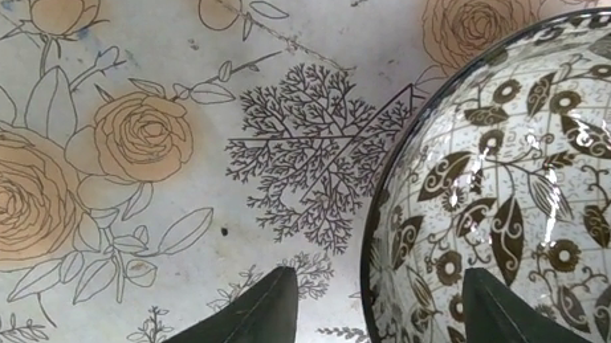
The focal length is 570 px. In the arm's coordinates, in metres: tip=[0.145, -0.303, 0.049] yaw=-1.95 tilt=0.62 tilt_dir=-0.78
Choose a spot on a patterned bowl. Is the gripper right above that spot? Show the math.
Patterned bowl: pixel (585, 178)
Where the gripper would land: (382, 272)
Error right in the image ≈ 0.075 m
Error up in the image ≈ 0.015 m
Image right, in the arm's axes = (cos(yaw), sin(yaw)) = (cos(-1.95), sin(-1.95)) = (-0.370, -0.929)
Image up, in the arm's axes = (-sin(yaw), cos(yaw)) = (0.929, -0.370)
Move = error right × image right + error up × image up = 0.075 × (-0.370, -0.929) + 0.015 × (0.929, -0.370) = (-0.014, -0.075) m
Goal = tip + move = (0.145, -0.303) + (-0.014, -0.075) = (0.131, -0.378) m
Length of the move = √((-0.014)² + (-0.075)²) = 0.076 m
Lined up (within 0.02 m)? 0.076 ≥ 0.02, so no
